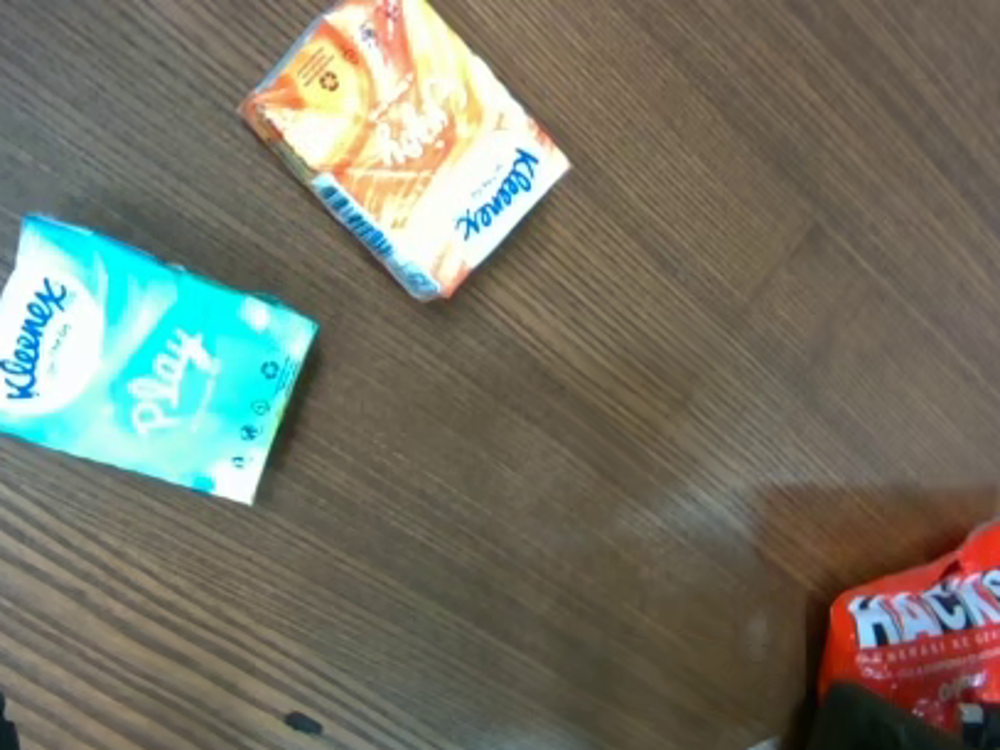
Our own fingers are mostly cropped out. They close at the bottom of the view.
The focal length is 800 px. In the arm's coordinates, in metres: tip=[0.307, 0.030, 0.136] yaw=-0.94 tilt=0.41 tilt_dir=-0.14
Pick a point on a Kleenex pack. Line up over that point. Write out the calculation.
Kleenex pack: pixel (138, 362)
Where the gripper would land: (264, 478)
Gap right in the image ≈ -0.033 m
Gap up in the image ≈ 0.036 m
Image right, in the arm's axes = (cos(yaw), sin(yaw)) = (cos(-0.94), sin(-0.94)) = (0.590, -0.808)
Image up, in the arm's axes = (-sin(yaw), cos(yaw)) = (0.808, 0.590)
Move = gap right * image right + gap up * image up = -0.033 * (0.590, -0.808) + 0.036 * (0.808, 0.590) = (0.010, 0.048) m
Goal = tip + move = (0.307, 0.030) + (0.010, 0.048) = (0.317, 0.078) m
Distance to move = sqrt(0.010^2 + 0.048^2) = 0.049 m
Lined up before the move (within 0.02 m)? 0.049 >= 0.02, so no
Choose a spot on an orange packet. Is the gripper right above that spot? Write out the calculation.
Orange packet: pixel (401, 143)
Where the gripper would land: (264, 478)
Gap right in the image ≈ 0.033 m
Gap up in the image ≈ 0.091 m
Image right, in the arm's axes = (cos(yaw), sin(yaw)) = (cos(-0.94), sin(-0.94)) = (0.590, -0.808)
Image up, in the arm's axes = (-sin(yaw), cos(yaw)) = (0.808, 0.590)
Move = gap right * image right + gap up * image up = 0.033 * (0.590, -0.808) + 0.091 * (0.808, 0.590) = (0.093, 0.027) m
Goal = tip + move = (0.307, 0.030) + (0.093, 0.027) = (0.400, 0.057) m
Distance to move = sqrt(0.093^2 + 0.027^2) = 0.097 m
Lined up (within 0.02 m)? 0.097 >= 0.02, so no
